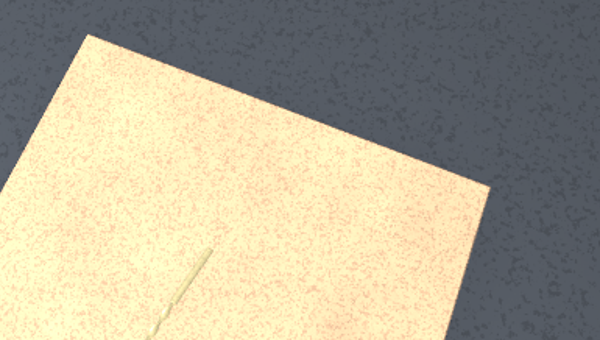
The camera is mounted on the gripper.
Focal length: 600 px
what depth is the box located at (275, 292) at
24.7 centimeters
From the camera's point of view, which is nearer: point (265, 194) or point (597, 186)?
point (265, 194)
Please tell me the depth of point (169, 308) as seen from the camera.
23.5 centimeters
Can you tell how far point (557, 38) is from the camera?
36.2 centimeters
What's the camera's distance to point (377, 173)?
27.2 centimeters
